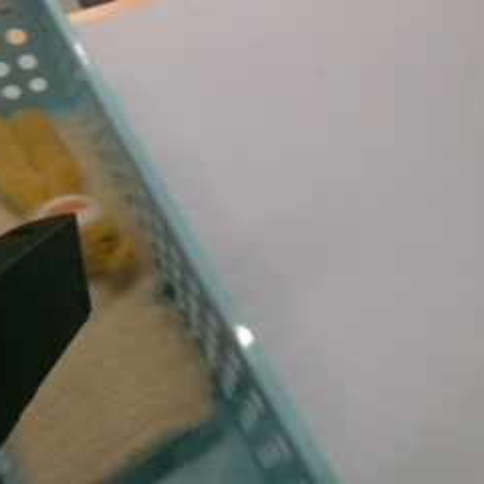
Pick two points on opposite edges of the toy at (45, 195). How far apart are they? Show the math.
Real size ≈ 3.0 cm
Endpoints: (19, 213), (78, 173)
Size in pixels = √((78 - 19)² + (213 - 173)²) = 71 px
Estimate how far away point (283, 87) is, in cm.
30.8
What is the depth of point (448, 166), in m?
0.290
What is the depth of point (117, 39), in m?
0.313
